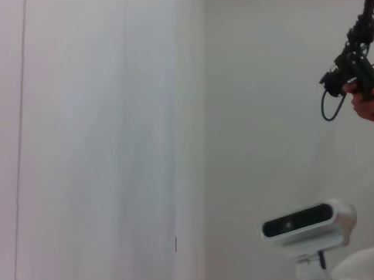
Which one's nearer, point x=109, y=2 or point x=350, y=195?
Point x=109, y=2

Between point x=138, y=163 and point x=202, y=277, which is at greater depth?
Point x=202, y=277

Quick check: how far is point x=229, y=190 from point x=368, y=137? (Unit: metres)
~0.56 meters

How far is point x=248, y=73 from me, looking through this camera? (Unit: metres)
~1.86 meters

